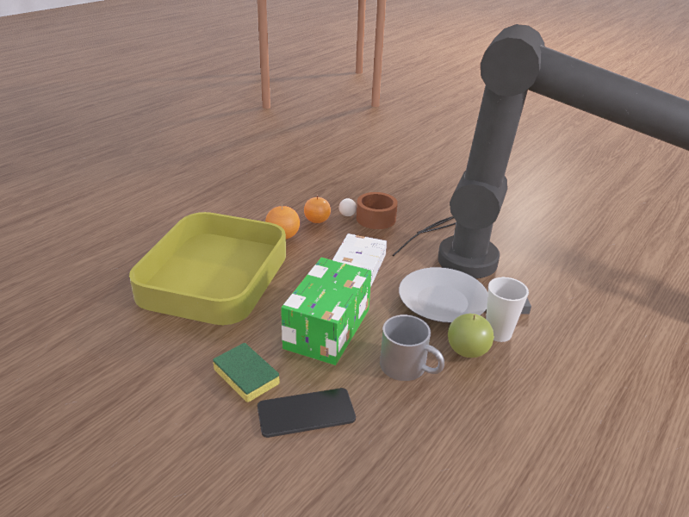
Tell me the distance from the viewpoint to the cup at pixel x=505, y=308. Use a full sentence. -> The camera's distance to the cup at pixel x=505, y=308 comes out to 40.9 inches.
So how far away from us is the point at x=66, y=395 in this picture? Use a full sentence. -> From the lens, the point at x=66, y=395 is about 37.4 inches away.
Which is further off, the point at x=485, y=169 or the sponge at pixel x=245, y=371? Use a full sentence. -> In terms of distance to the camera, between the point at x=485, y=169 and the sponge at pixel x=245, y=371 the larger belongs to the point at x=485, y=169.
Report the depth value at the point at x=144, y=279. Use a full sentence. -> Measured from the camera, the point at x=144, y=279 is 46.7 inches away.
